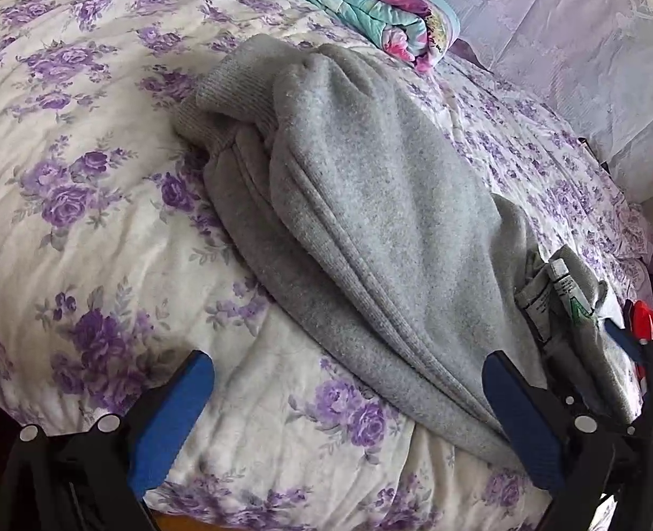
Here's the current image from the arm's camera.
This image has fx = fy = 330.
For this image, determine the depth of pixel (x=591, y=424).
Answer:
Pixel (x=591, y=424) is at a depth of 57mm.
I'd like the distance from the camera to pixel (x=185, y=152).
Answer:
Pixel (x=185, y=152) lies at roughly 150mm from the camera.
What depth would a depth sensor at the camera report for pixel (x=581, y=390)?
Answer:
Relative to the camera, pixel (x=581, y=390) sits at a depth of 188mm.
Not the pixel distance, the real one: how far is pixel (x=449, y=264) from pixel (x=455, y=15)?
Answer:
A straight line from pixel (x=449, y=264) to pixel (x=455, y=15) would be 819mm long.
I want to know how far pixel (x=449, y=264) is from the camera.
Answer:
From the lens, pixel (x=449, y=264) is about 187mm away.
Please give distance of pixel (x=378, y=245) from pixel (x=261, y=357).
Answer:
Between pixel (x=378, y=245) and pixel (x=261, y=357), the distance is 66mm.
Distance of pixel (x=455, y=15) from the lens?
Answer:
Relative to the camera, pixel (x=455, y=15) sits at a depth of 622mm.
